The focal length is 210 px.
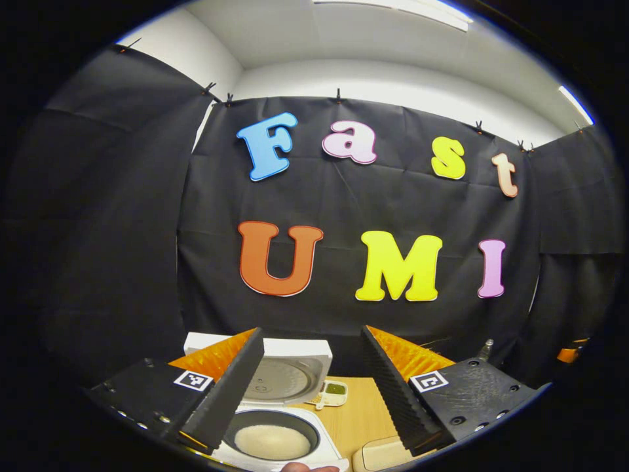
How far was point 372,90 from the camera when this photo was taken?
925 mm

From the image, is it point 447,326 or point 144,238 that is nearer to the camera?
point 144,238

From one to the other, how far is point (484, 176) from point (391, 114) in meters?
0.603

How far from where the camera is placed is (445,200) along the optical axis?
79.8cm

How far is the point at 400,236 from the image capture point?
0.807 meters

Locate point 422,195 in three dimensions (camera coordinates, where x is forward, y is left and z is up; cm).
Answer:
(80.5, -46.9, 20.3)

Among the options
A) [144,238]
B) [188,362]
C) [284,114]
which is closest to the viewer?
[188,362]

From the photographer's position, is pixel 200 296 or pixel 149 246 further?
pixel 200 296

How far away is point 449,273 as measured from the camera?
2.547 feet

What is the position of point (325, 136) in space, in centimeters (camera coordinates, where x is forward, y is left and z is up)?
(86.1, -4.7, 51.8)

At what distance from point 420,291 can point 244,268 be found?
2.411 feet

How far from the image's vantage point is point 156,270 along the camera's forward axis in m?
0.594

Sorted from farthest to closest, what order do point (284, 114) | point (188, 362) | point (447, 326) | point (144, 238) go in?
point (284, 114), point (447, 326), point (144, 238), point (188, 362)

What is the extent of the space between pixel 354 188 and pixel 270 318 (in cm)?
70.1

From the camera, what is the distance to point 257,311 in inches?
31.00

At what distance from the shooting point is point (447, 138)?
2.637 ft

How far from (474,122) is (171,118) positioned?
1.566m

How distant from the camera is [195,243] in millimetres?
796

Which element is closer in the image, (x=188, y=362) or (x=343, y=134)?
(x=188, y=362)

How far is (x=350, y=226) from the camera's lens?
823 mm

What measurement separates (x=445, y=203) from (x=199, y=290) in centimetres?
117.3

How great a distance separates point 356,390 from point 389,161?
1.026m

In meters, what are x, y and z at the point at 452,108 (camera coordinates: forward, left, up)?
(0.865, -0.865, 0.927)
